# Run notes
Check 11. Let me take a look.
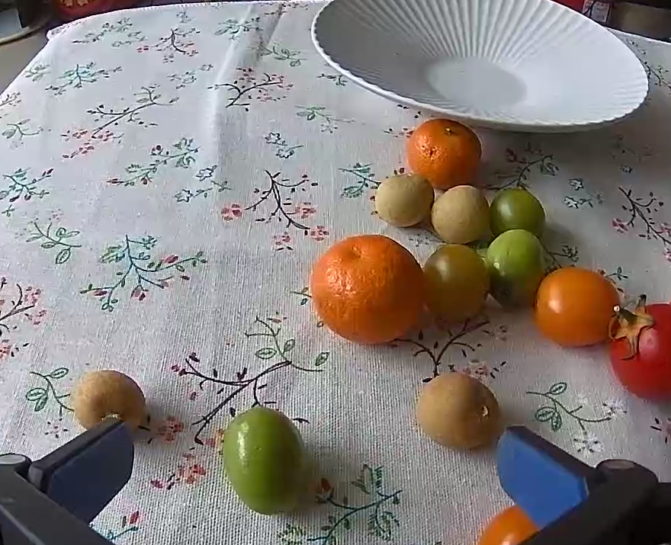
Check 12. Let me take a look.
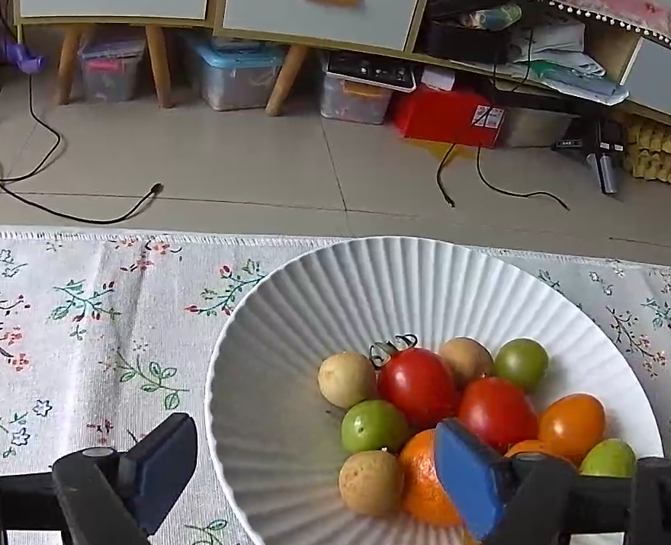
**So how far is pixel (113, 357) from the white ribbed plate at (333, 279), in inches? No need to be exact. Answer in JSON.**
{"estimate_in": 5}

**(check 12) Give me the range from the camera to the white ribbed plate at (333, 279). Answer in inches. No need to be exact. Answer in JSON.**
{"estimate_in": 11}

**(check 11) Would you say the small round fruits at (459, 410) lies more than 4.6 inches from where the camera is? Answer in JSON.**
{"estimate": true}

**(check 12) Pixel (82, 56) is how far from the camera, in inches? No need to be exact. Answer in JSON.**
{"estimate_in": 39}

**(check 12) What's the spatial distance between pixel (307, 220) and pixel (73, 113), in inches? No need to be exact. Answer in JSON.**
{"estimate_in": 21}

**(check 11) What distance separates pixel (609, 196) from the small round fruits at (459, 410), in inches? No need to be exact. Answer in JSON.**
{"estimate_in": 7}

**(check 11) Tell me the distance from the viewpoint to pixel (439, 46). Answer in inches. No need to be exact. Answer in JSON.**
{"estimate_in": 15}

